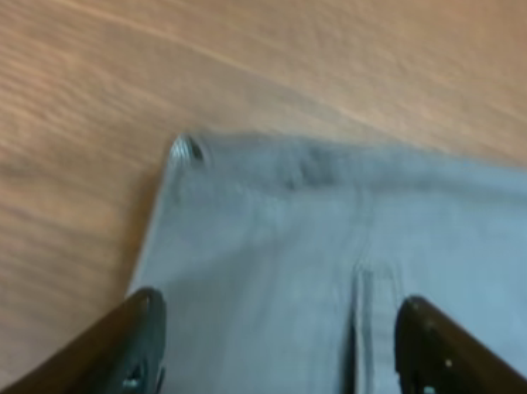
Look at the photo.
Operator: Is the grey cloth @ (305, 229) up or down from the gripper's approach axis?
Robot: down
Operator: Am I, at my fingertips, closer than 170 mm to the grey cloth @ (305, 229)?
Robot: yep
